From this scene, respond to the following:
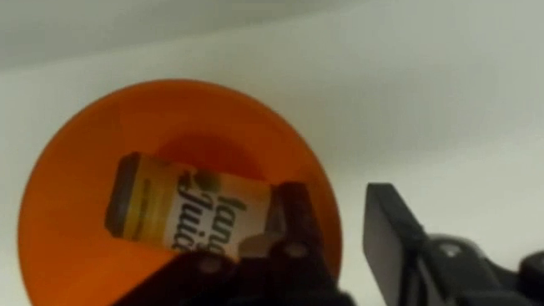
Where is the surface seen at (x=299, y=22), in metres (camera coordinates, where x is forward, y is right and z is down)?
(0.219, 0.009, -0.047)

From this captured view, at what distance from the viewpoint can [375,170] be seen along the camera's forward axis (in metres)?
0.224

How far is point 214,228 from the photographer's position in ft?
0.510

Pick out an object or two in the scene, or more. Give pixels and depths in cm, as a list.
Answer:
- juice can [157,203]: 15.4 cm

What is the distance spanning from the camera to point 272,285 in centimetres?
11.9

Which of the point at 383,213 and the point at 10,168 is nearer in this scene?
the point at 383,213

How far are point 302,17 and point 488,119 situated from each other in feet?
0.246

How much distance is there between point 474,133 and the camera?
22.3 centimetres

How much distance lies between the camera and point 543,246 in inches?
8.94

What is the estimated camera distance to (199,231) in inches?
6.09

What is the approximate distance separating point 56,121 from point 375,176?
4.66 inches

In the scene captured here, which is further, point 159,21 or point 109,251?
point 159,21

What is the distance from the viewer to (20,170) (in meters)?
0.222

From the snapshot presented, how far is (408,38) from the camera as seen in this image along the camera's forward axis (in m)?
0.220

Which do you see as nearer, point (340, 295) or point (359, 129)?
point (340, 295)

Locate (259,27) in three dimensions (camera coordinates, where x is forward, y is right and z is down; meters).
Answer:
(0.219, -0.005, -0.045)
